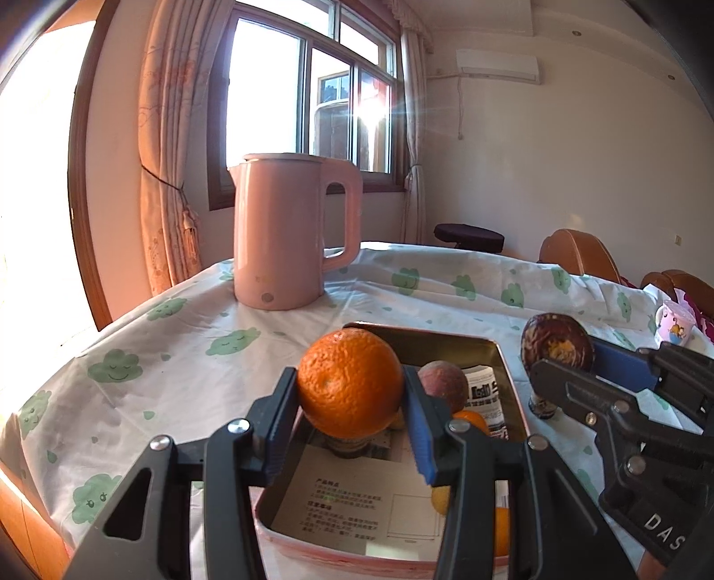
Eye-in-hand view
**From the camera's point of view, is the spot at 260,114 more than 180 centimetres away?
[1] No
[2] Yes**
[1] No

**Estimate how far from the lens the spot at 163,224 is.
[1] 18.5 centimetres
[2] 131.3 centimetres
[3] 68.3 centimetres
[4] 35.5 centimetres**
[3] 68.3 centimetres

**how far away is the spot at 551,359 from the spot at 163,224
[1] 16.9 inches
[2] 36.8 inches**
[2] 36.8 inches

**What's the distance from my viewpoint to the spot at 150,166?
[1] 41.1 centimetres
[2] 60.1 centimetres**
[2] 60.1 centimetres

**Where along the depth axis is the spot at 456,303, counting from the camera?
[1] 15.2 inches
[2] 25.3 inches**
[1] 15.2 inches

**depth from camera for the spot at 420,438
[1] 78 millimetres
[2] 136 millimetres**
[1] 78 millimetres

